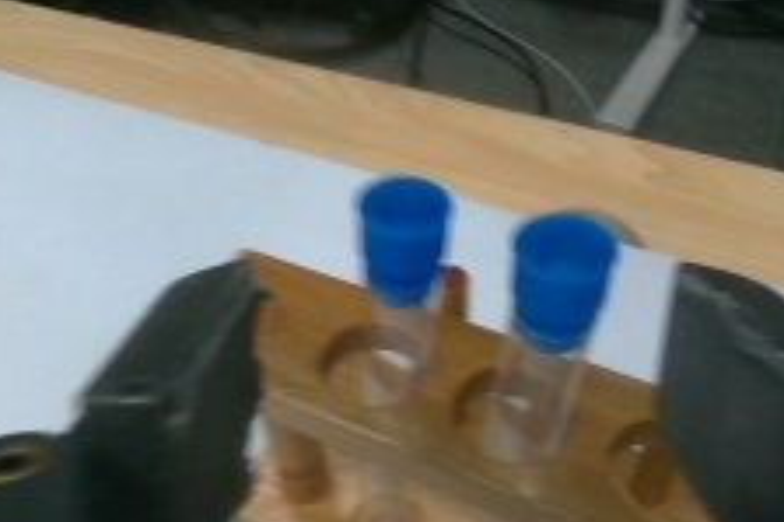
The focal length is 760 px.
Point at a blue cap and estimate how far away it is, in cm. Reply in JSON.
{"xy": [404, 201], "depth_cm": 12.9}
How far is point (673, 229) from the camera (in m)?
0.33
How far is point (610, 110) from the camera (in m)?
1.40
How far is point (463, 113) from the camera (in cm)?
40.3
